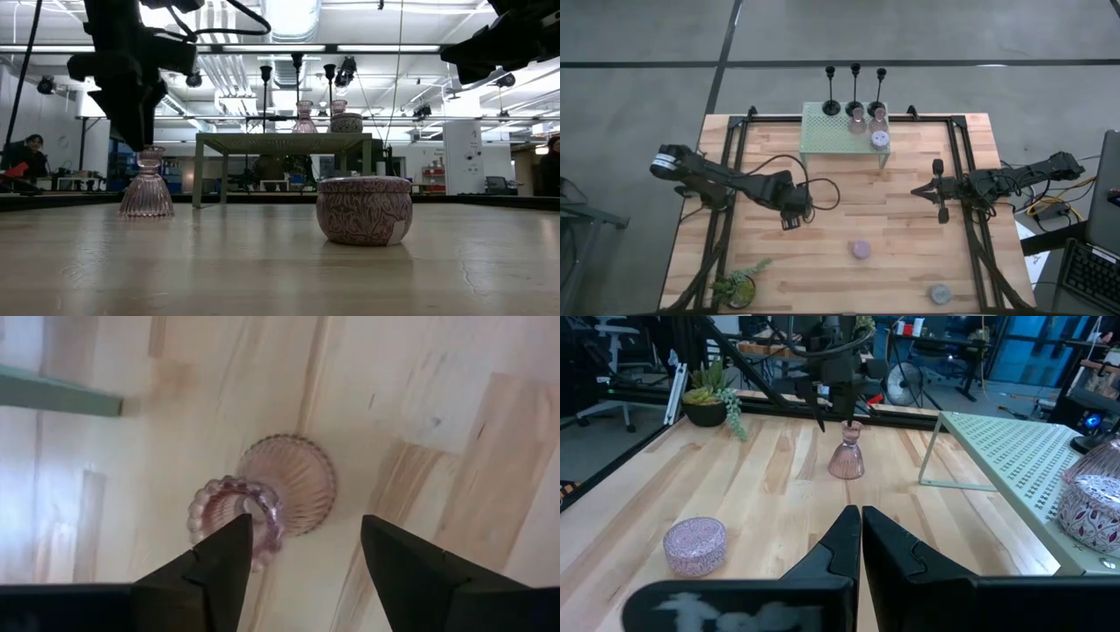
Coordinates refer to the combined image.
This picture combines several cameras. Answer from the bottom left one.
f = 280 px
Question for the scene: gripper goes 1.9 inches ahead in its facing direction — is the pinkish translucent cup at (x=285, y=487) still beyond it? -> yes
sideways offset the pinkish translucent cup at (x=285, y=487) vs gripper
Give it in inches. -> left 0.3 inches
